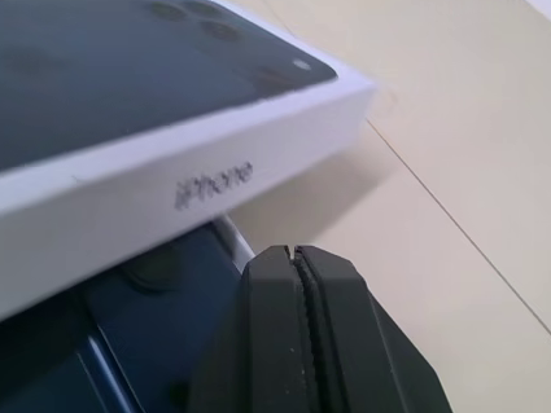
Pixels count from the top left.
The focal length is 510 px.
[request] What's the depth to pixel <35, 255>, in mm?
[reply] 88 millimetres
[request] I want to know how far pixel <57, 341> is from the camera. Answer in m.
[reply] 0.100 metres
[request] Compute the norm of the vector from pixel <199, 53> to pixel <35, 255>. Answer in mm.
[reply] 82 millimetres
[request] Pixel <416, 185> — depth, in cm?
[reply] 21.6 centimetres
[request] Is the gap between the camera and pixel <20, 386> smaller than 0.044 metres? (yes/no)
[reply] no
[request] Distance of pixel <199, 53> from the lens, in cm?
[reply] 14.7 centimetres
